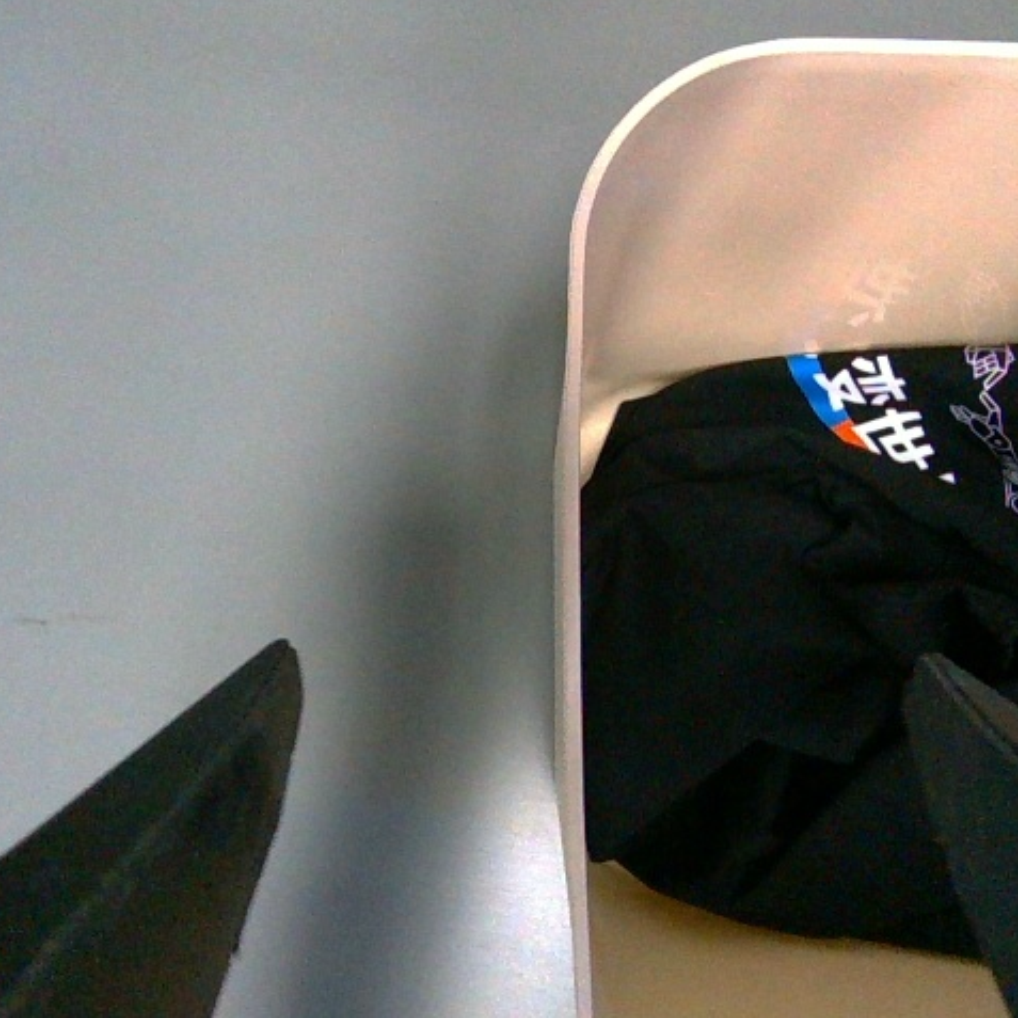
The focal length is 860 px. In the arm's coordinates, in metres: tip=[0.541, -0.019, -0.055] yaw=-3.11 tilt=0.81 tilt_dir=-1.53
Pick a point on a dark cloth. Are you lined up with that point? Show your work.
Dark cloth: at (1004, 515)
Where the gripper would land if lowered vertically: (530, 740)
Error right in the image ≈ 0.182 m
Error up in the image ≈ 0.086 m
Image right, in the arm's axes = (cos(yaw), sin(yaw)) = (cos(-3.11), sin(-3.11)) = (-1.000, -0.032)
Image up, in the arm's axes = (-sin(yaw), cos(yaw)) = (0.032, -1.000)
Move = error right · image right + error up · image up = 0.182 · (-1.000, -0.032) + 0.086 · (0.032, -1.000) = (-0.179, -0.092) m
New position = tip + move = (0.541, -0.019) + (-0.179, -0.092) = (0.362, -0.111) m
Distance to move = √((-0.179)² + (-0.092)²) = 0.201 m
Lined up (within 0.02 m)? 0.201 ≥ 0.02, so no
